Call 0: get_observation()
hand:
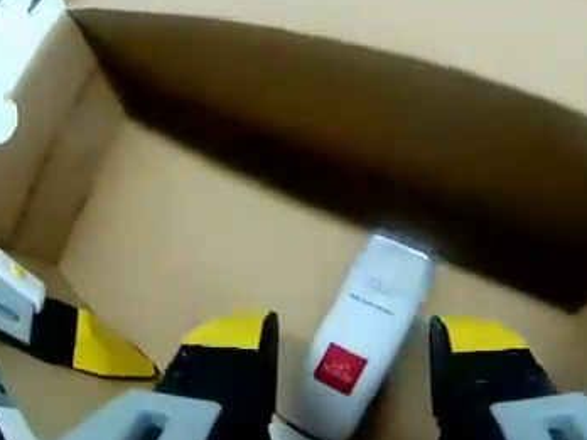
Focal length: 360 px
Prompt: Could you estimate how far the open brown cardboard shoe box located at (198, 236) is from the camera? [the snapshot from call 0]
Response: 19.0 cm

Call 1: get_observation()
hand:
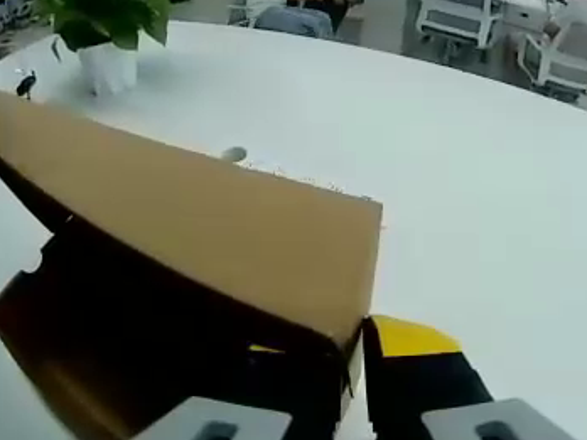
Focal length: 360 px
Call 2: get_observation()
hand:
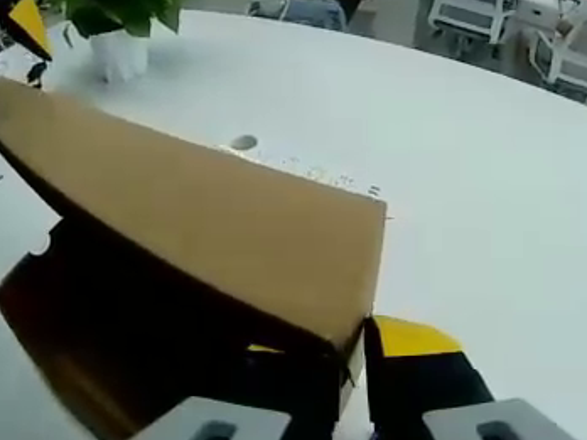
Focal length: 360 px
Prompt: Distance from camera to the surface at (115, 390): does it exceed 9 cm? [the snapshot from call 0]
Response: yep

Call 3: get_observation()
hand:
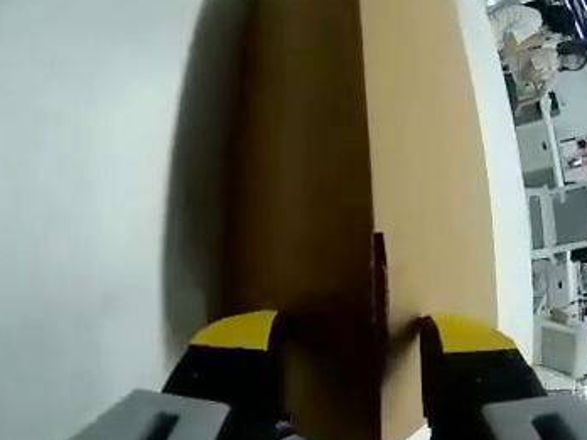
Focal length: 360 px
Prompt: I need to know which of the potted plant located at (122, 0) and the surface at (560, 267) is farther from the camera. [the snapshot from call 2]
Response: the potted plant located at (122, 0)

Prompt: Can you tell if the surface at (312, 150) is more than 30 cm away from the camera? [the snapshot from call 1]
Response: yep

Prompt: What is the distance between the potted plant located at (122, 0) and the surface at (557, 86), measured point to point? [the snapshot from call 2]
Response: 253.6 cm

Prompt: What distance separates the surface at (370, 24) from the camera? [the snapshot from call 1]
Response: 273.8 cm

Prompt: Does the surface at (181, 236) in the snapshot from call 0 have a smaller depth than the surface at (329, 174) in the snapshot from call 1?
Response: yep

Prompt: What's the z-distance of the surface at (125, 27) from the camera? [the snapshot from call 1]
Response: 58.5 cm

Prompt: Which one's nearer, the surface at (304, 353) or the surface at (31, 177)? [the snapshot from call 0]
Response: the surface at (304, 353)

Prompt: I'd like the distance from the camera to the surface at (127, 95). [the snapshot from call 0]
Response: 23.1 cm

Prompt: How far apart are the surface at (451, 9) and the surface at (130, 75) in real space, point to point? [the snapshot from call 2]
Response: 214.5 cm

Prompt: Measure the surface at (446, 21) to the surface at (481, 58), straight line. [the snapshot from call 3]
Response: 67.5 cm

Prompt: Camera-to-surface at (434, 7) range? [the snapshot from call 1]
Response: 194.6 cm

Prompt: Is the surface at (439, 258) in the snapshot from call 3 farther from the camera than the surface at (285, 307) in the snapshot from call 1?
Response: yep

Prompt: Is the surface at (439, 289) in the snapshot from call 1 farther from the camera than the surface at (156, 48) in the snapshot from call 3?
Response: yep

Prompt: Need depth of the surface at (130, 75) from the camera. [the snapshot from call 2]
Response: 72.6 cm

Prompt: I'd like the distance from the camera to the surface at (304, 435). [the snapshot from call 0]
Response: 14.1 cm

